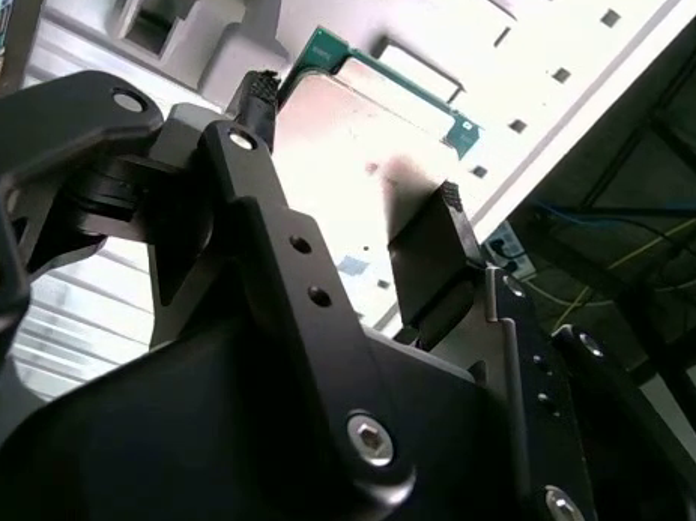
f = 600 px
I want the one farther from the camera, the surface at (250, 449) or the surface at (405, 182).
The surface at (405, 182)

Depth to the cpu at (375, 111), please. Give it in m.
About 0.14 m

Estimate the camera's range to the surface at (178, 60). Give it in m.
About 0.36 m

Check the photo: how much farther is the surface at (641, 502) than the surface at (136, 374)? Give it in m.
About 0.04 m

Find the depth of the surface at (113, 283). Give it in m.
About 0.46 m

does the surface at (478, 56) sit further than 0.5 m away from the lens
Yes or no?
No

